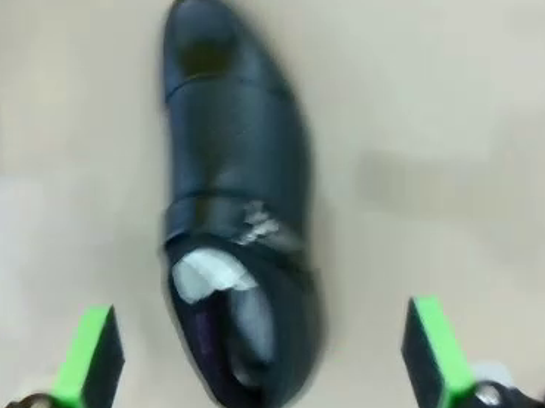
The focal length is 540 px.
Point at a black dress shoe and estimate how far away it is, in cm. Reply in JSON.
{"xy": [243, 293], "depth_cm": 29.9}
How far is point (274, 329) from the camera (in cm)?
29.5
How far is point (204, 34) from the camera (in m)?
0.334
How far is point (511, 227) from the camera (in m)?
0.312
